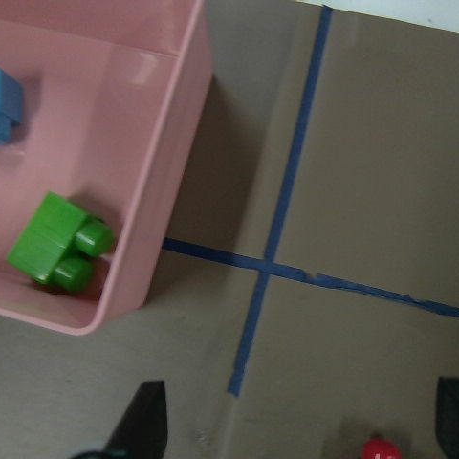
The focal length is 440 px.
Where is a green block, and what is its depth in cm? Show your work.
Pixel: (54, 248)
Endpoints: (39, 282), (83, 210)
Apparent size = √((83 - 39)² + (282 - 210)²) = 84 px
True size ≈ 6.4 cm
Depth = focal length · true size / apparent size = 440 · 6.4 / 84 = 33.5 cm
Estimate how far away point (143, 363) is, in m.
0.359
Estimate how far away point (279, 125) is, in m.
0.379
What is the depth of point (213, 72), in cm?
39.0
